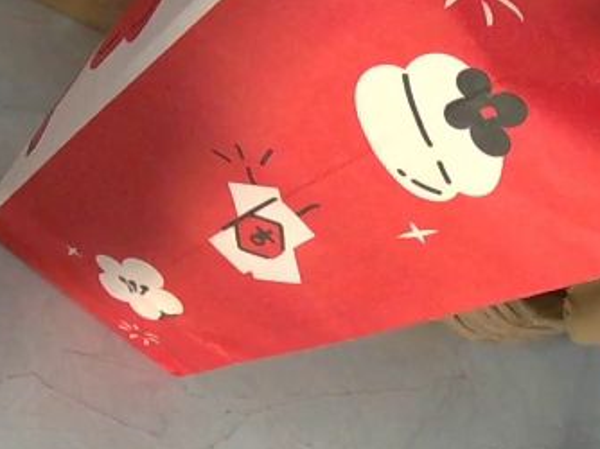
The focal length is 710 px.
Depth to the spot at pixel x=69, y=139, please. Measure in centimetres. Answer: The spot at pixel x=69, y=139 sits 21.9 cm from the camera.
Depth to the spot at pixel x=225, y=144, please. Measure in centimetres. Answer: The spot at pixel x=225, y=144 sits 18.9 cm from the camera.
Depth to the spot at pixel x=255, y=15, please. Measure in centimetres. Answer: The spot at pixel x=255, y=15 sits 15.5 cm from the camera.
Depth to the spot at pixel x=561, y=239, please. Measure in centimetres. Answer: The spot at pixel x=561, y=239 sits 16.2 cm from the camera.
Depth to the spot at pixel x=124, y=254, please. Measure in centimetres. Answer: The spot at pixel x=124, y=254 sits 25.4 cm from the camera.
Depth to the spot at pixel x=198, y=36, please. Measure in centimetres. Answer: The spot at pixel x=198, y=36 sits 16.6 cm from the camera.
